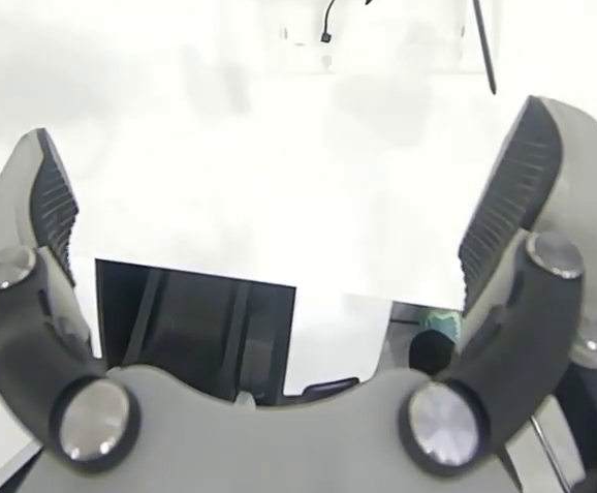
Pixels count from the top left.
- How far does the spot at (332, 27) lie from the point of view of this shot?
- Looks like 8.1 inches.
- What's the z-distance of the spot at (104, 19) from the camera?
- Estimated at 8.4 inches.
- Depth of the spot at (134, 108) from the viewer?
- Close to 9.6 inches.
- Checking: how far is the spot at (87, 251) from my camera right now?
- Approximately 12.1 inches.
- Verify: the spot at (405, 206) has smaller depth from the camera than the spot at (343, 353). Return a boolean.
- True
- What is the distance between the camera and the spot at (521, 253)?
- Estimated at 3.3 inches.
- Using depth, how far is the spot at (343, 353) from the spot at (134, 108)?
- I'd say 24.5 inches.
- If you measured straight from the spot at (405, 206) to the spot at (104, 19) with a ruler, what would you get?
- My estimate is 7.6 inches.
